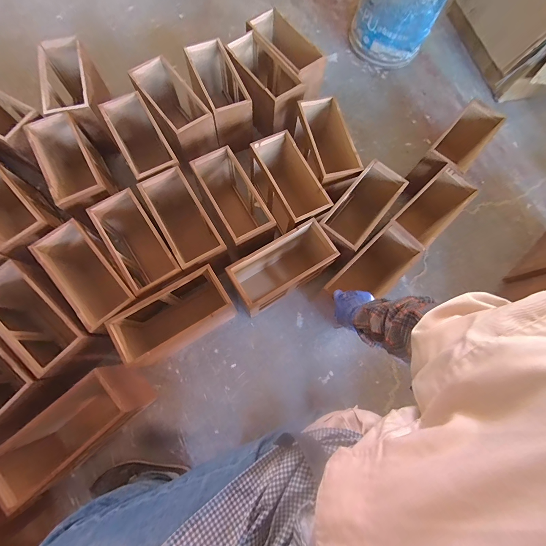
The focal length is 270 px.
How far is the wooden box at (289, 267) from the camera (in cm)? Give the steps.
Endpoints: (237, 293), (330, 239)
True size ≈ 32.7 cm
Apparent size = √((330 - 237)² + (293 - 239)²) = 108 px
Distance = focal length · true size / apparent size = 270 · 32.7 / 108 = 81.8 cm
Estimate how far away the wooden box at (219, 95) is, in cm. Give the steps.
Endpoints: (196, 44), (247, 148)
True size ≈ 42.2 cm
Apparent size = √((247 - 196)² + (148 - 44)²) = 116 px
Distance = focal length · true size / apparent size = 270 · 42.2 / 116 = 98.2 cm
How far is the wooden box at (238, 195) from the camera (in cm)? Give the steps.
Endpoints: (208, 153), (257, 236)
True size ≈ 31.3 cm
Apparent size = √((257 - 208)² + (236 - 153)²) = 96 px
Distance = focal length · true size / apparent size = 270 · 31.3 / 96 = 88.0 cm
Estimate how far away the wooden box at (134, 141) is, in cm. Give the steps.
Endpoints: (118, 97), (158, 172)
True size ≈ 28.5 cm
Apparent size = √((158 - 118)² + (172 - 97)²) = 85 px
Distance = focal length · true size / apparent size = 270 · 28.5 / 85 = 90.5 cm
